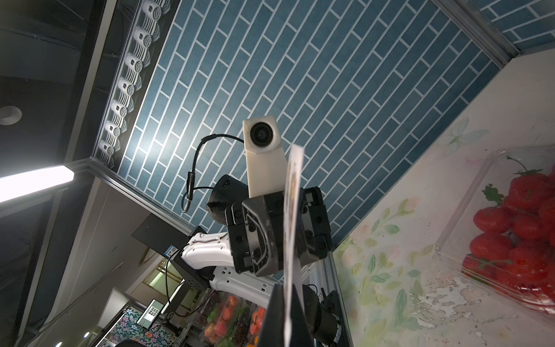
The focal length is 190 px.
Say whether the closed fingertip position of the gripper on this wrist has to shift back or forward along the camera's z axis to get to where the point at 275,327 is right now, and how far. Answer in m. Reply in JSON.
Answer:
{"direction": "back", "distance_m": 0.028}

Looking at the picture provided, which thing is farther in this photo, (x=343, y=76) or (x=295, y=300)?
(x=343, y=76)

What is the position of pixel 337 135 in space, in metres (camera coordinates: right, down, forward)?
(0.189, -0.134, 0.639)

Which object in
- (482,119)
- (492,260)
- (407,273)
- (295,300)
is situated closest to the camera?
(295,300)

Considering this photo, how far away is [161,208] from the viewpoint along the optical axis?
2.581 feet

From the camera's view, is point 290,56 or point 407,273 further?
point 290,56

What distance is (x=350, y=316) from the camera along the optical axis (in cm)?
48.1

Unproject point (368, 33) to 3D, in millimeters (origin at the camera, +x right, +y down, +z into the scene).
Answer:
(250, -386, 552)

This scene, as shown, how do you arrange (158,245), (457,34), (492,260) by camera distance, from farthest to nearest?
(158,245) > (457,34) > (492,260)

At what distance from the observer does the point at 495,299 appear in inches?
10.94

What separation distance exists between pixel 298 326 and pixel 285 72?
2.114 ft

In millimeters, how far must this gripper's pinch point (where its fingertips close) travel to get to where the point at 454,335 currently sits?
371

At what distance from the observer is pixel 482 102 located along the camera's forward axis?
1.653ft

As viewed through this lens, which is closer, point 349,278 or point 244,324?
point 349,278

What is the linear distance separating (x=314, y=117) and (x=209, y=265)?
0.497m

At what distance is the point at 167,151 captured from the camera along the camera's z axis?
2.362ft

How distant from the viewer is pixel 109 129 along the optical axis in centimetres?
71.0

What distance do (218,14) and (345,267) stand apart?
80.8 centimetres

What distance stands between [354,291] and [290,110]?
1.722 ft

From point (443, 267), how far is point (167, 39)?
0.901m

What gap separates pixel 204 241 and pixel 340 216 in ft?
1.580

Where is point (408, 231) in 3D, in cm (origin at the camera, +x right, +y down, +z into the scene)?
(31.1, 11.8, 47.3)

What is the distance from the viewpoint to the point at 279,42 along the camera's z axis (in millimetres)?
584

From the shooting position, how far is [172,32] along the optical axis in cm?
60.5

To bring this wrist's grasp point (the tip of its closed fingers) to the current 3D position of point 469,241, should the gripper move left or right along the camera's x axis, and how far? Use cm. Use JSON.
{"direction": "right", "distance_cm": 27.9}

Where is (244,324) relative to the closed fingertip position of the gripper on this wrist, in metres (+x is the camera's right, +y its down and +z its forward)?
(-0.139, 0.476, 0.667)

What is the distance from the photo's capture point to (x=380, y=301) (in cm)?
43.3
